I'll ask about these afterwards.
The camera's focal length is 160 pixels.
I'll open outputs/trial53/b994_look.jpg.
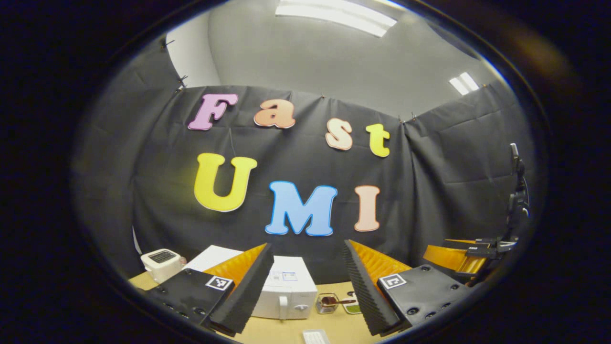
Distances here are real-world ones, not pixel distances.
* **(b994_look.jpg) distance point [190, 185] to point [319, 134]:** 82.8 cm
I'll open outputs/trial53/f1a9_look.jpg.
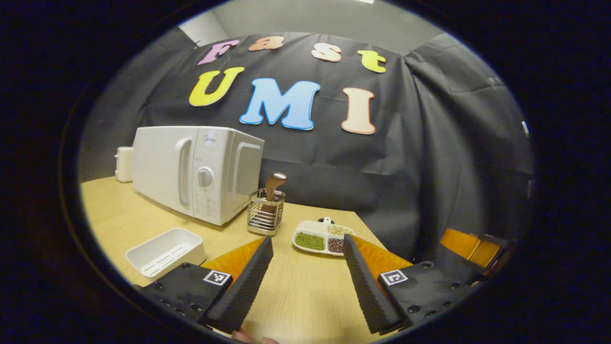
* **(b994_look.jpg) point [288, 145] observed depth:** 85.5 cm
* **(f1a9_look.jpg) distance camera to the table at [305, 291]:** 18.1 cm
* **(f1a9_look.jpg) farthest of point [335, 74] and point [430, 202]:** point [335, 74]
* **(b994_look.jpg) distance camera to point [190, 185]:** 64.7 cm
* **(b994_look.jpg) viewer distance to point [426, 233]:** 69.6 cm
